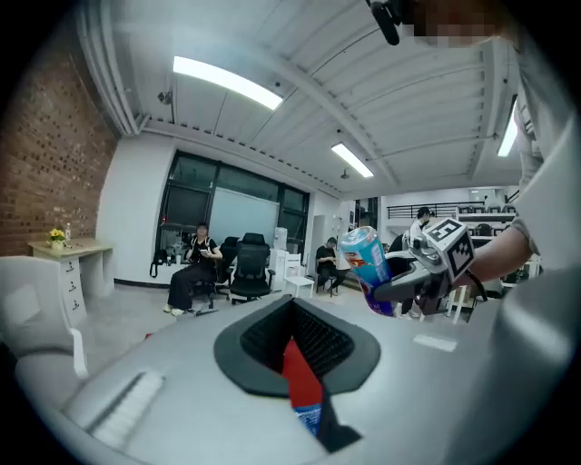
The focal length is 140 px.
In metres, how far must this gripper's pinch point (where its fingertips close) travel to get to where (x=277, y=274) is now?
2.78

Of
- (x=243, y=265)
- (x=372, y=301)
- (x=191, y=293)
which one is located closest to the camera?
(x=372, y=301)

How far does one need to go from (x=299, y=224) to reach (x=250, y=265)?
95.03 inches

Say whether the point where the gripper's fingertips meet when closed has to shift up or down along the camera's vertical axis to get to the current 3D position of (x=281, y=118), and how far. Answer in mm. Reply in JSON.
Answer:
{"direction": "up", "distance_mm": 1757}

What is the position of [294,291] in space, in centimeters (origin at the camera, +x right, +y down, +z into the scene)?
(11.5, 137.9, 281.7)

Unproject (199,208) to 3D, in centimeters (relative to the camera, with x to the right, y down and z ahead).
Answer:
(-181.9, -41.0, 246.9)

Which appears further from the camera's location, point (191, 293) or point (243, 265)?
point (243, 265)

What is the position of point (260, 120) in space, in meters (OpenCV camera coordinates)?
(-0.465, -1.733, 1.830)

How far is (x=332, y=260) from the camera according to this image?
2.93m

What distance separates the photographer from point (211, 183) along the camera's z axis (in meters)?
2.61

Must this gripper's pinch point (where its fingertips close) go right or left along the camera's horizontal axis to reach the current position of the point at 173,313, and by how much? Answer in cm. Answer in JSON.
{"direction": "left", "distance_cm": 144.2}

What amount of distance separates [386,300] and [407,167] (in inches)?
144.48

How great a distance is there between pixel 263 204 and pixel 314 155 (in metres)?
1.68

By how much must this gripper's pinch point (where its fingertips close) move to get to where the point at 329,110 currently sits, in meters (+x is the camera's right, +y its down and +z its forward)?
(0.478, -1.503, 1.222)

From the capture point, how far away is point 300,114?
5.499 ft

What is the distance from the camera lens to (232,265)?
2.32 metres

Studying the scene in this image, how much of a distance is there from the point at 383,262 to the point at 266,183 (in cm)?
360.9

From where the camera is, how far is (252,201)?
322.2 centimetres

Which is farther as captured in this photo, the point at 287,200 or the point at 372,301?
the point at 287,200

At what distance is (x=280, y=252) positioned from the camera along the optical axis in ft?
9.02

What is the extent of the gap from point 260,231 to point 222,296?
1.74 meters

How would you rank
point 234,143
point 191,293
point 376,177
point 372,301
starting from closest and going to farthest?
point 372,301, point 191,293, point 234,143, point 376,177

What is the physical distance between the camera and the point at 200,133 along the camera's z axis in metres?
2.01

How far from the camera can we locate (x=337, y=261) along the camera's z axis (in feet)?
12.94

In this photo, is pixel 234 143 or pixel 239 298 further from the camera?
pixel 234 143

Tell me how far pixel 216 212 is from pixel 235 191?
68.2 centimetres

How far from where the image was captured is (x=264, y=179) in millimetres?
3411
